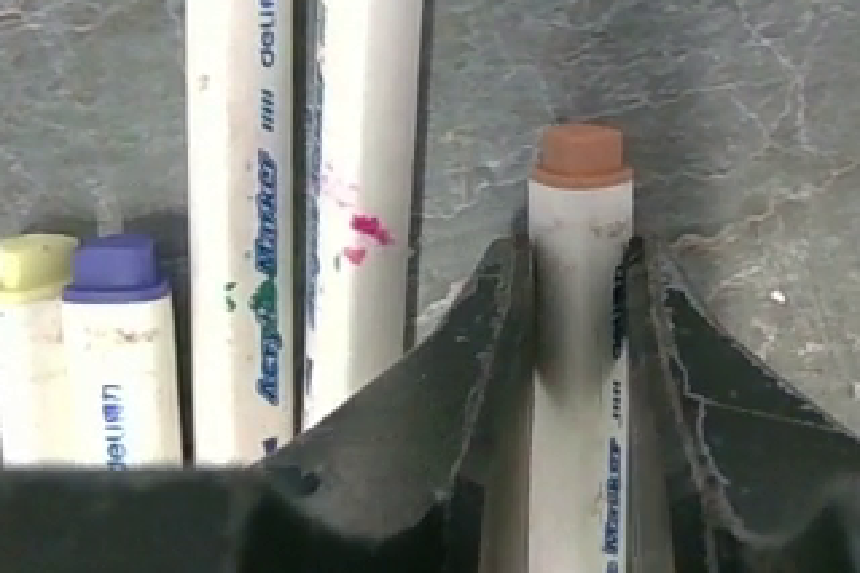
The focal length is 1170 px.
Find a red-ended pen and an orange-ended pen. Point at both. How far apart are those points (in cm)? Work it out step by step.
Red-ended pen: at (240, 154), depth ~ 14.3 cm
Orange-ended pen: at (369, 47), depth ~ 14.3 cm
Offset in the image plane ~ 2.1 cm
Depth offset = 14.3 - 14.3 = 0.0 cm
Total distance = sqrt(offset in the image plane**2 + depth offset**2) = sqrt(2.1**2 + 0.0**2) = 2.1 cm
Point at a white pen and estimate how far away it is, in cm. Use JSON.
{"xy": [581, 474], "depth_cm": 14.0}
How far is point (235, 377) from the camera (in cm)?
14.6
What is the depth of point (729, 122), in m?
0.153
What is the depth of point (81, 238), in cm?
15.4
